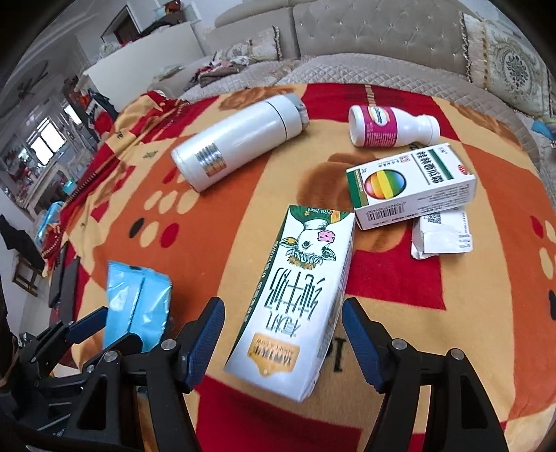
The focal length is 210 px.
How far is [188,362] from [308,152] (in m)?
0.238

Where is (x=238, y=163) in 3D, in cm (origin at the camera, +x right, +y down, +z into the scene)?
(-4.7, -9.5, 22.9)

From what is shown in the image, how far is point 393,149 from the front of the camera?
0.205 m

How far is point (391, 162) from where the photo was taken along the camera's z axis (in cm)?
14.8

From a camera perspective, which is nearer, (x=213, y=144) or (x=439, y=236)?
(x=439, y=236)

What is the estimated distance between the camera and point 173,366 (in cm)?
6.5

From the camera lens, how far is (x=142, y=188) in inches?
12.03

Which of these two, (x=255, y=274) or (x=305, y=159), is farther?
(x=305, y=159)

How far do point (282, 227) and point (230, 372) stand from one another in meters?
0.096

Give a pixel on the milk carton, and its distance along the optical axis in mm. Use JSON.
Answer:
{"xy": [295, 299], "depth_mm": 114}

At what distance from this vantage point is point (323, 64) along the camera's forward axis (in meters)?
0.741

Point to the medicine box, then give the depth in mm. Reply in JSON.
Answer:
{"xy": [410, 184], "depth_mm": 128}

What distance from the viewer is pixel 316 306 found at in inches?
4.31

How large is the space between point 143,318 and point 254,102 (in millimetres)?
423

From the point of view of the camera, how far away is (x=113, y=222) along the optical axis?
285 mm

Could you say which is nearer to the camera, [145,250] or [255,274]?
[255,274]

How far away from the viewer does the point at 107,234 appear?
0.272 meters

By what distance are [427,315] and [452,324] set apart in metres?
0.024

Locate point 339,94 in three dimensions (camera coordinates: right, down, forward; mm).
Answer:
(109, -280, 309)
